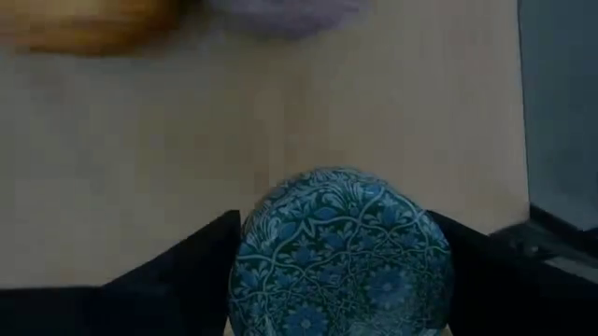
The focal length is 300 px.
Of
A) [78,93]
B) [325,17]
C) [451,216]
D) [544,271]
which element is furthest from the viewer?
[451,216]

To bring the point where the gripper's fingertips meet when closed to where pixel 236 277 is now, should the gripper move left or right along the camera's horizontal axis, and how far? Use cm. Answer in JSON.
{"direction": "left", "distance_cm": 2.6}

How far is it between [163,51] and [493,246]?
0.126m

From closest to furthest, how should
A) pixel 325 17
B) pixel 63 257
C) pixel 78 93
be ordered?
pixel 325 17 < pixel 78 93 < pixel 63 257

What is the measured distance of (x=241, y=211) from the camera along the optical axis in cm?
14.5

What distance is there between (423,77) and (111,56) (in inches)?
5.02

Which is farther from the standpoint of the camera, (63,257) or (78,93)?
(63,257)

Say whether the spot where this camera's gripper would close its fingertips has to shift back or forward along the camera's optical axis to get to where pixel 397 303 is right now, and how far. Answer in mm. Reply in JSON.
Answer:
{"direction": "back", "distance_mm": 33}

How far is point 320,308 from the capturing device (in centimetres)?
7.4

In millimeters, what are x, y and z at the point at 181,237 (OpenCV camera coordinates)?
(-58, 33, 145)

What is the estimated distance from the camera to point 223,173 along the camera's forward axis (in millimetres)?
137

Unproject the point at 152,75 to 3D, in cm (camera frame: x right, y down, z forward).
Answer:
(-5.8, -3.7, 11.8)

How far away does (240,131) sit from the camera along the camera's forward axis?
0.131 metres

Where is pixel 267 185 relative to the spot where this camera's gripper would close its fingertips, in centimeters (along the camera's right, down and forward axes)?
(-2.7, -1.1, 3.3)

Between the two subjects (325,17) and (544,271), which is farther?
(325,17)

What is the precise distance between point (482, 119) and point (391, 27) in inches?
2.53

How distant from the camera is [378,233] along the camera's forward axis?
7.2 cm

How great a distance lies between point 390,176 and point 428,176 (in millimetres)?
21

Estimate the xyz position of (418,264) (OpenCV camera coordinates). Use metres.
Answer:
(0.028, 0.023, 0.074)

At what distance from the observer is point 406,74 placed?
0.133 m

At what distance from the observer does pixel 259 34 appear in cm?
11.9

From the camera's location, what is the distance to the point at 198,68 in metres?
0.120

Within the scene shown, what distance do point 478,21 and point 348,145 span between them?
7.7cm

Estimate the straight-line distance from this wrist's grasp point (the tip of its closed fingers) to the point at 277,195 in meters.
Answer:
0.039

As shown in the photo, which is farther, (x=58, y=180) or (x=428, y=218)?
(x=58, y=180)

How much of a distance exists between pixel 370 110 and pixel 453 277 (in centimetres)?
8.1

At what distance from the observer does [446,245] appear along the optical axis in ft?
0.246
